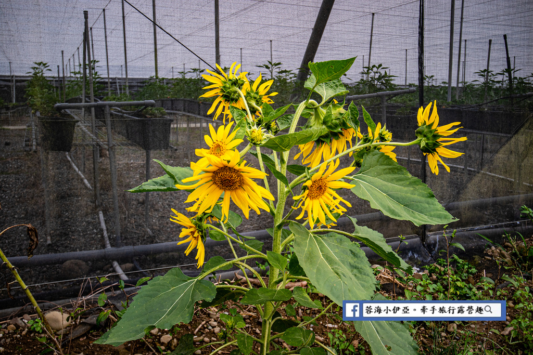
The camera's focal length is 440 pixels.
Can you measure the black plastic planter at (x=56, y=133) to the horizontal pipe at (x=105, y=104)? Roughly is fine.
=> 0.5 m
Can you measure the metal pole at (x=92, y=120) to pixel (x=80, y=8)? Roughly is fine.
=> 1.0 m
Can you measure pixel (x=181, y=304) to pixel (x=42, y=26)? Roughly is fine.
=> 2.9 m
